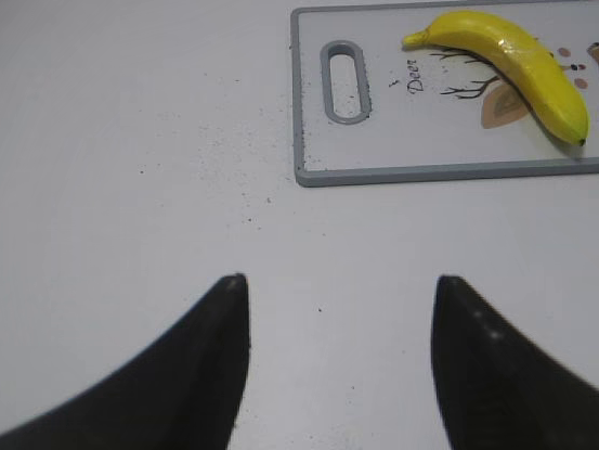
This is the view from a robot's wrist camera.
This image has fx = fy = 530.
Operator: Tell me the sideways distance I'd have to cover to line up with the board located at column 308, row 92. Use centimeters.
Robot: left by 2.5 cm
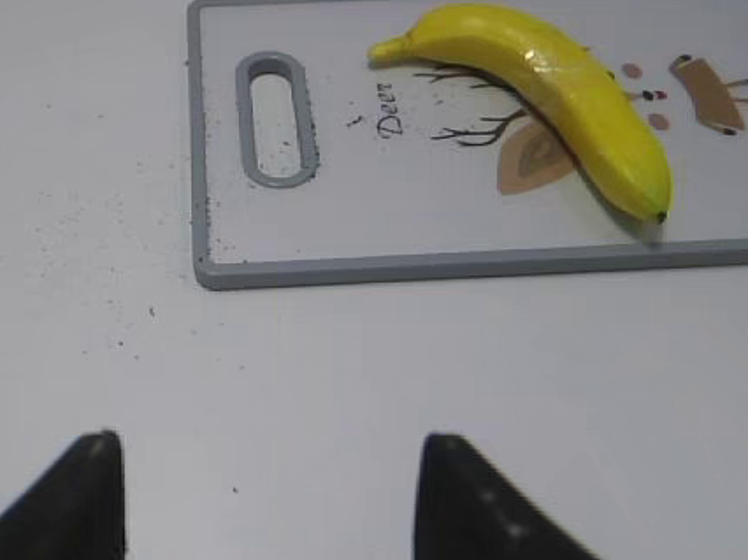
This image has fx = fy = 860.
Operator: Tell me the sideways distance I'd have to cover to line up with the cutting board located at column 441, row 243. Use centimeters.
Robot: right by 8.8 cm
